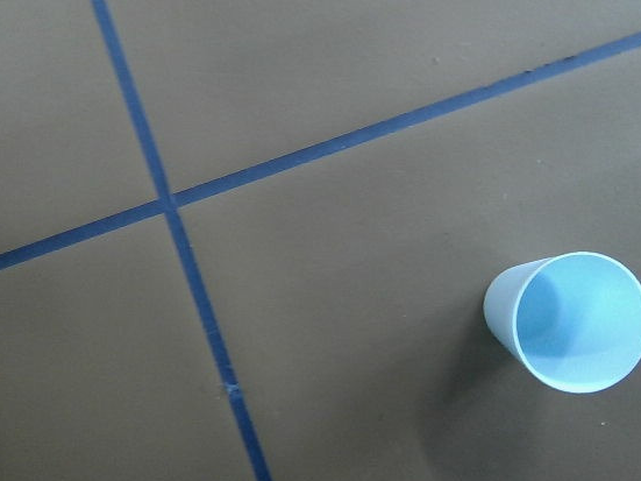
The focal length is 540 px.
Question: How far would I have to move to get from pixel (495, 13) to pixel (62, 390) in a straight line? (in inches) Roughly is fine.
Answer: The distance from pixel (495, 13) to pixel (62, 390) is 15 inches.

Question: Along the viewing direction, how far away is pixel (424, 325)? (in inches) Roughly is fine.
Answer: The image puts pixel (424, 325) at a depth of 15 inches.

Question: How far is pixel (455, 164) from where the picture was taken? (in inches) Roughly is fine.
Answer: From the viewpoint of this photo, pixel (455, 164) is 15 inches away.

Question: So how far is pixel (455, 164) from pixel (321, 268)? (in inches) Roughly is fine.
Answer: distance from pixel (455, 164) to pixel (321, 268) is roughly 5 inches

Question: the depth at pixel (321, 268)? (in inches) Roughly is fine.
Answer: The range from the camera to pixel (321, 268) is 15 inches.

